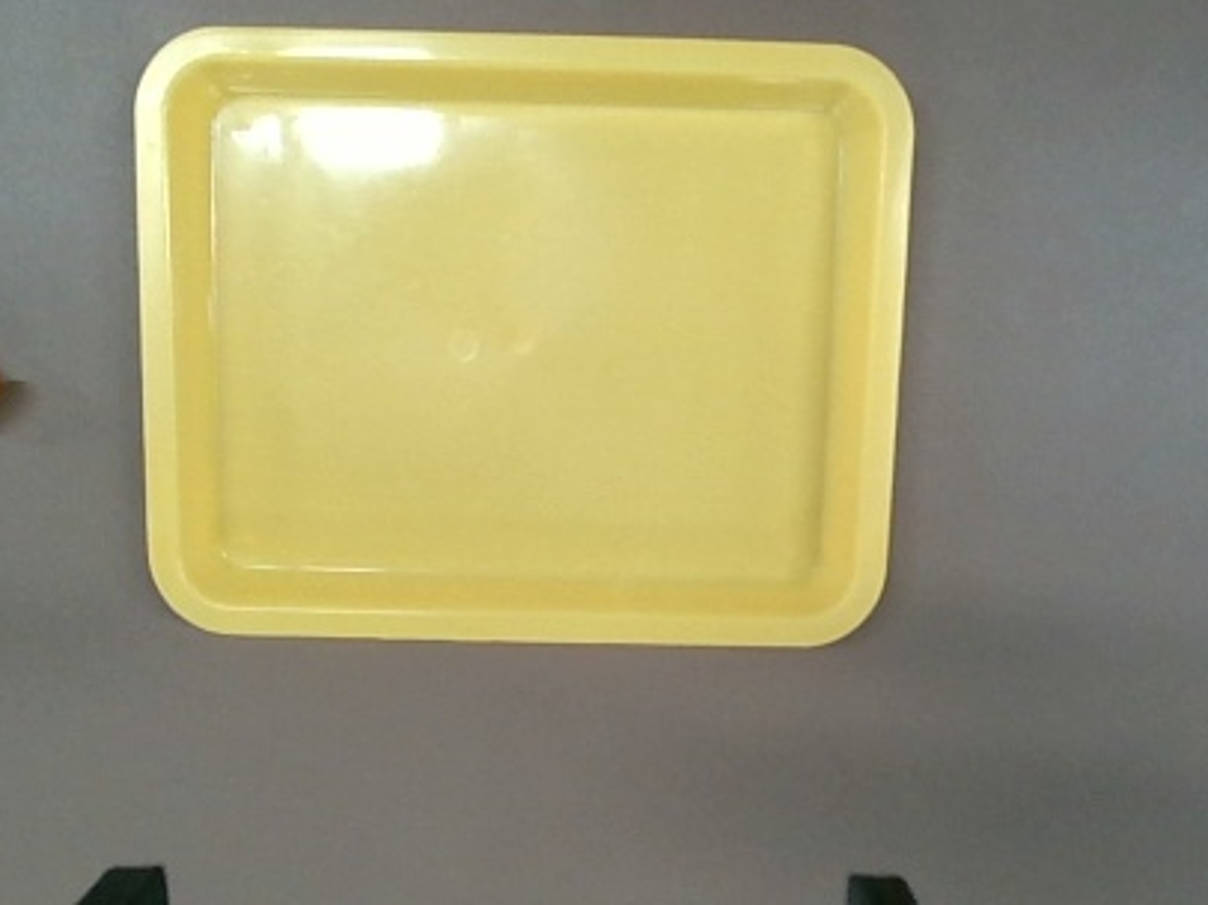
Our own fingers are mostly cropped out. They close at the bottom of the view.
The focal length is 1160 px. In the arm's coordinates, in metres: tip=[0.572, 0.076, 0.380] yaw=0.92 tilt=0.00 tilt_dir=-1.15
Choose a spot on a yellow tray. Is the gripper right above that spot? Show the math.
Yellow tray: at (171, 358)
Going straight down, the gripper lands at: (563, 511)
Offset right in the image ≈ -0.172 m
Offset up in the image ≈ 0.074 m
Image right, in the arm's axes = (cos(yaw), sin(yaw)) = (cos(0.92), sin(0.92)) = (0.606, 0.796)
Image up, in the arm's axes = (-sin(yaw), cos(yaw)) = (-0.796, 0.606)
Move = offset right × image right + offset up × image up = -0.172 × (0.606, 0.796) + 0.074 × (-0.796, 0.606) = (-0.163, -0.092) m
New position = tip + move = (0.572, 0.076) + (-0.163, -0.092) = (0.409, -0.016) m
Distance to move = √((-0.163)² + (-0.092)²) = 0.187 m
Lined up (within 0.02 m)? 0.187 ≥ 0.02, so no
